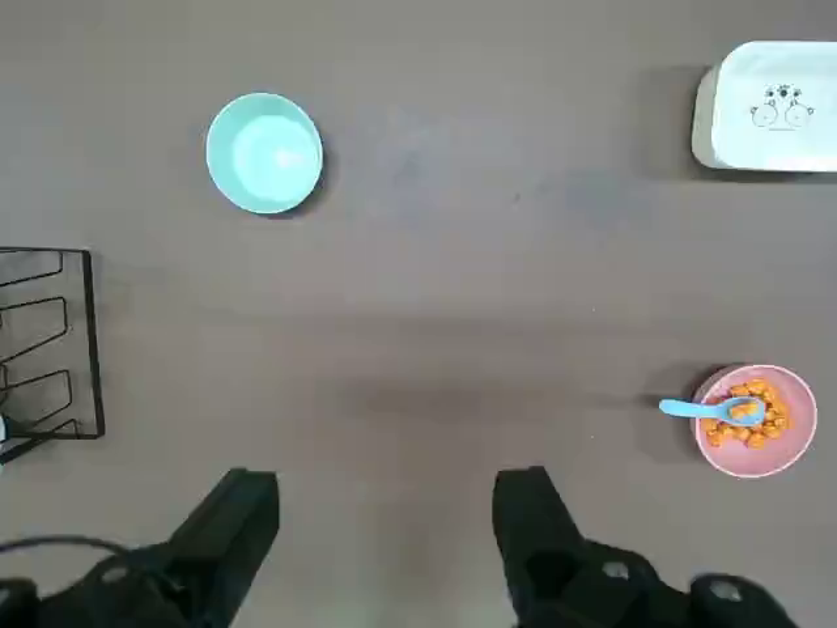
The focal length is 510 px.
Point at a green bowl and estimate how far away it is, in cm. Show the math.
Location: (264, 153)
Opposite edges: (264, 93), (264, 213)
Size in pixels = 213 − 93 = 120 px
True size ≈ 12.1 cm
Distance = focal length × true size / size in pixels = 510 × 12.1 / 120 = 51.4 cm
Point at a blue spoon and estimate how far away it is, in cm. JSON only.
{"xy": [705, 408], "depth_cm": 55.7}
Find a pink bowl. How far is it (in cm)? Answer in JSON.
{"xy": [789, 455], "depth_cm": 57.5}
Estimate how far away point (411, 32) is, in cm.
53.6
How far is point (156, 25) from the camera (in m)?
0.531
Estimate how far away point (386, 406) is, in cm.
61.5
